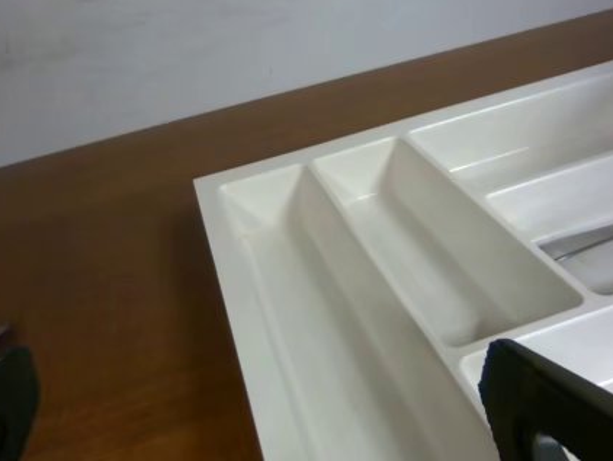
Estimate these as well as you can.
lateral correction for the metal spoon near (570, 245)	Right.
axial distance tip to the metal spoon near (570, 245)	7.9 inches.
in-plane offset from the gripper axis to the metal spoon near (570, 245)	8.2 inches to the right, then 3.7 inches down.
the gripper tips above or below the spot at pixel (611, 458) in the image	Above.
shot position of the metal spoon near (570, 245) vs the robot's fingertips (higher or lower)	Higher.
